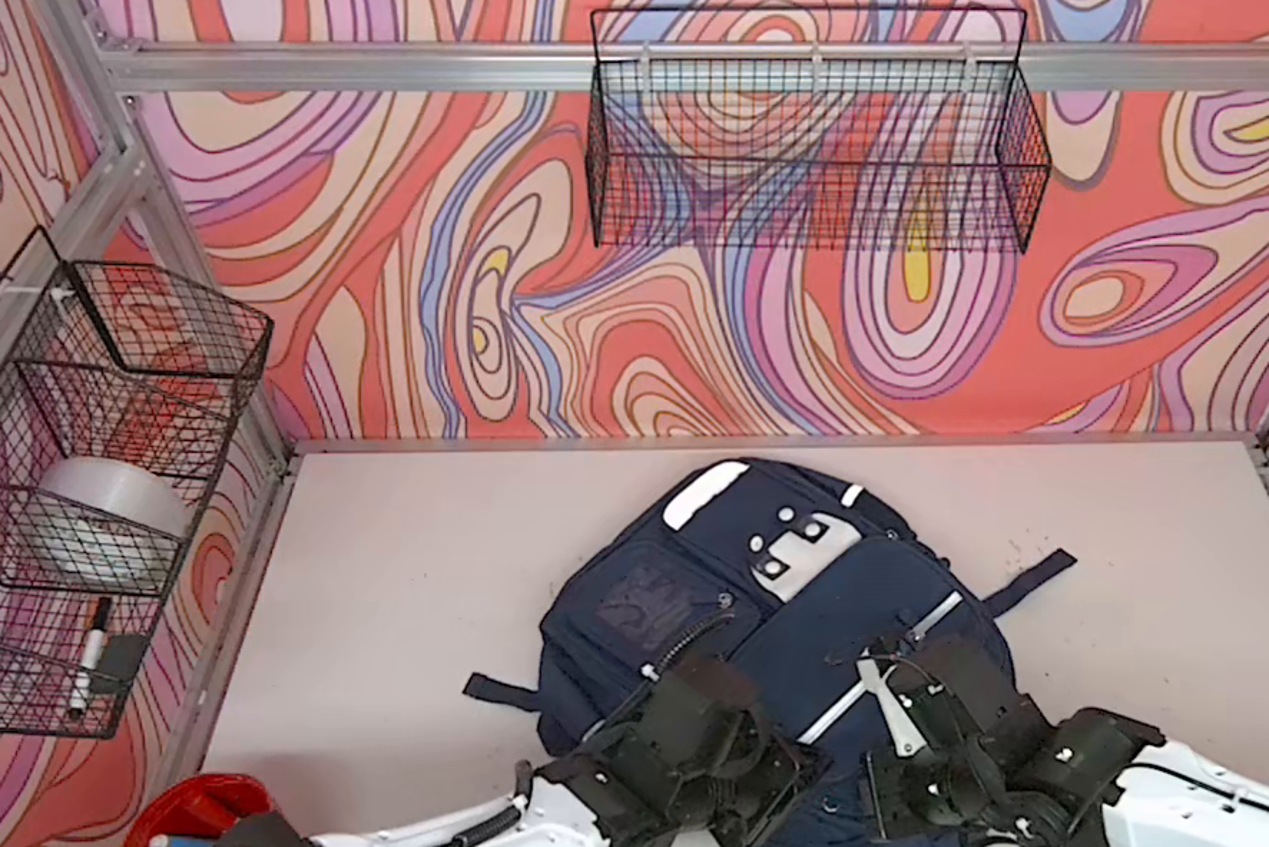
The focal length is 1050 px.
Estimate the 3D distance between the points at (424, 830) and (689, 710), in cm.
18.9
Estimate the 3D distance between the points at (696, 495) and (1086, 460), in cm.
52.0
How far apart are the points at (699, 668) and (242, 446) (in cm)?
77.2
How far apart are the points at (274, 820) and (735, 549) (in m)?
0.573
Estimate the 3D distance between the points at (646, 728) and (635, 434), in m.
0.645
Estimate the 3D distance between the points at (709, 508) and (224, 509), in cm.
54.9
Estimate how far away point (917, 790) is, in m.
0.727
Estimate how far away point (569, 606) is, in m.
0.992
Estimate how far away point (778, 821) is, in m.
0.790
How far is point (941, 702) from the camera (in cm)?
64.9
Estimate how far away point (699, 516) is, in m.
1.050
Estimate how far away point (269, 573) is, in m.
1.114
